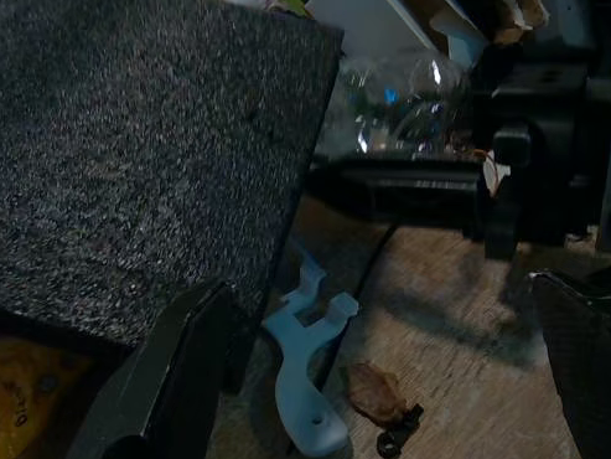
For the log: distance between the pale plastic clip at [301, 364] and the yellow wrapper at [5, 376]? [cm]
9.5

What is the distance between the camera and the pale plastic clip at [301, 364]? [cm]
17.9

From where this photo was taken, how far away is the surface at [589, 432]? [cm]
8.2

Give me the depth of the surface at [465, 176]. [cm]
15.7

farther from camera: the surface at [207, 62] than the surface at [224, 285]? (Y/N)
Y

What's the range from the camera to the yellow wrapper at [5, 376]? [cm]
16.5

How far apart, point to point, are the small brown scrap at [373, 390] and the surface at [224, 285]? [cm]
10.0

